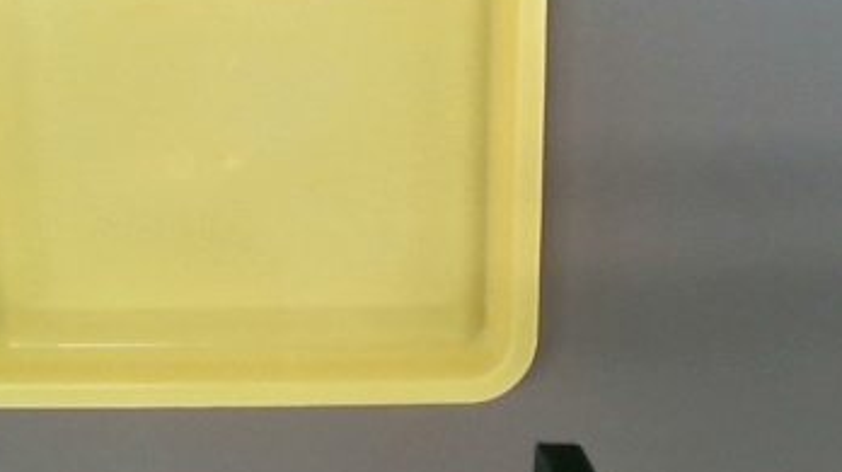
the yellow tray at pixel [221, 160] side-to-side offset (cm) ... left: 5
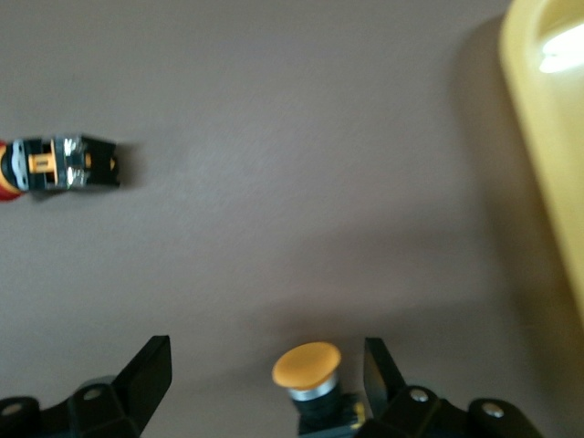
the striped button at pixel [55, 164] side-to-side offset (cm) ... left: 12
